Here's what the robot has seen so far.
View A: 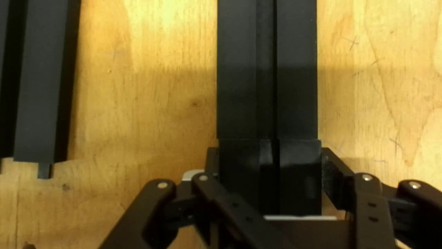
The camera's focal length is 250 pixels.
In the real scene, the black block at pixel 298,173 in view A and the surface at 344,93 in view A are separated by 2.6 in, point to point.
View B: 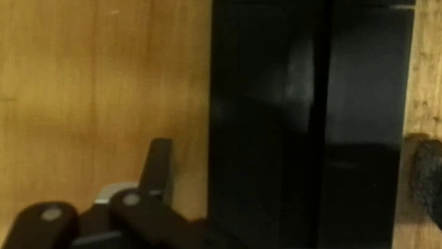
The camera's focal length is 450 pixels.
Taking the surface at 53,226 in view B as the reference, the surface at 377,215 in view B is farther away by 2.5 in.
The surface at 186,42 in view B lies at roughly 6.1 in from the camera.
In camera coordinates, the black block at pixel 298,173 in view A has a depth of 5.9 in.
